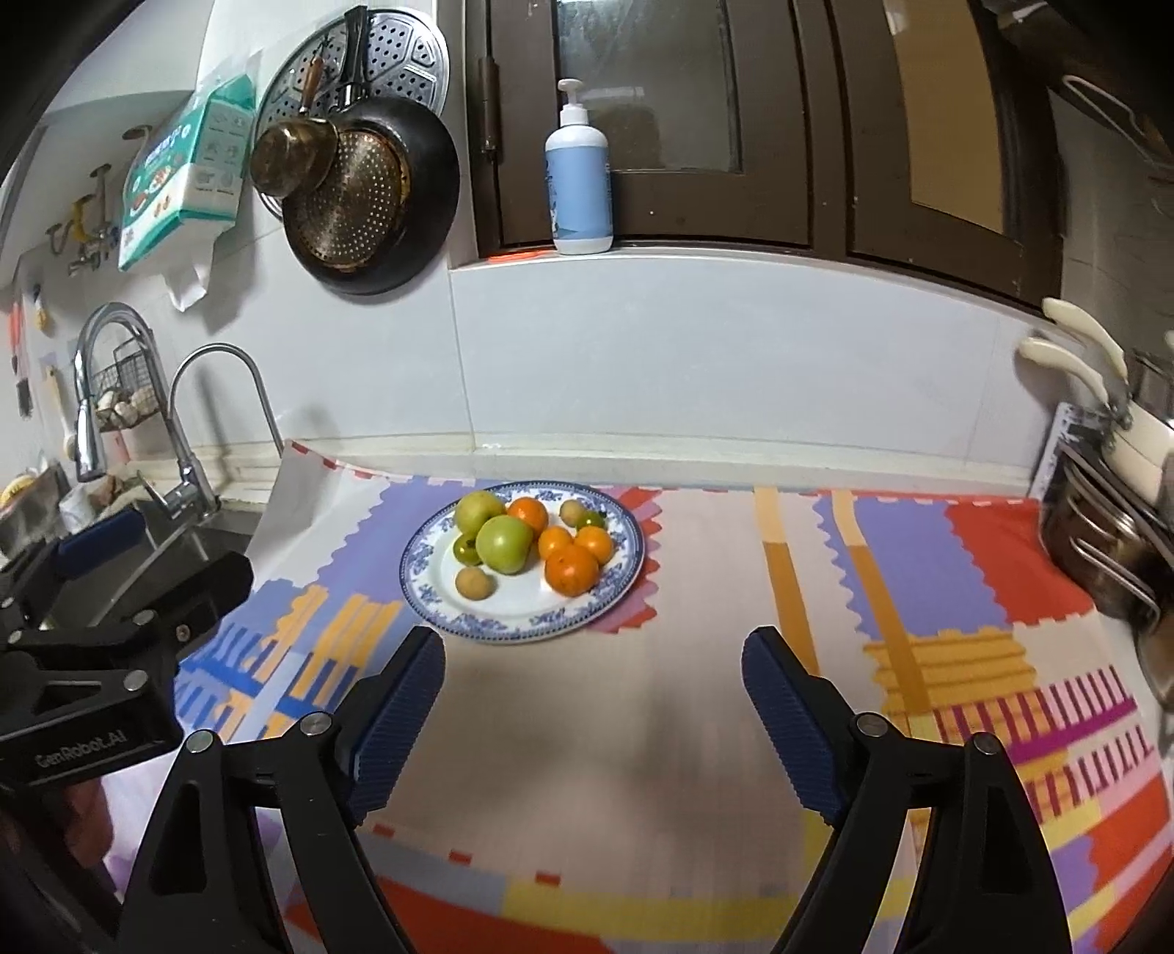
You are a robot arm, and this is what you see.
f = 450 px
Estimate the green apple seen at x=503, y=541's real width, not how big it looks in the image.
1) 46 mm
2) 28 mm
1
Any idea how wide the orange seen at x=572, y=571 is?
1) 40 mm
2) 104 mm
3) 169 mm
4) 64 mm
1
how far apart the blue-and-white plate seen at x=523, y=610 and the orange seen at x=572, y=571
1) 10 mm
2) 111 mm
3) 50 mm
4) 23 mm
3
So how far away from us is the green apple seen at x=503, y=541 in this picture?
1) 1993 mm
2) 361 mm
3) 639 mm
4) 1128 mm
2
